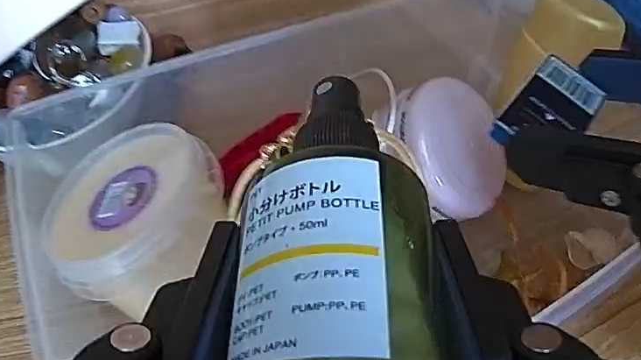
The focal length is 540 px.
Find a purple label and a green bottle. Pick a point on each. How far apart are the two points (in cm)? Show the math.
Purple label: at (131, 188), depth ≈ 16.4 cm
Green bottle: at (331, 350), depth ≈ 7.2 cm
Difference in the image plane ≈ 6.6 cm
Depth difference = 16.4 - 7.2 = 9.2 cm
Straight-line distance = √(difference in the image plane² + depth difference²) = √(6.6² + 9.2²) = 11.3 cm
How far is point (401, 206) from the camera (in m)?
0.10
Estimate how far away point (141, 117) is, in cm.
22.2
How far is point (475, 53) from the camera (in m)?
0.30
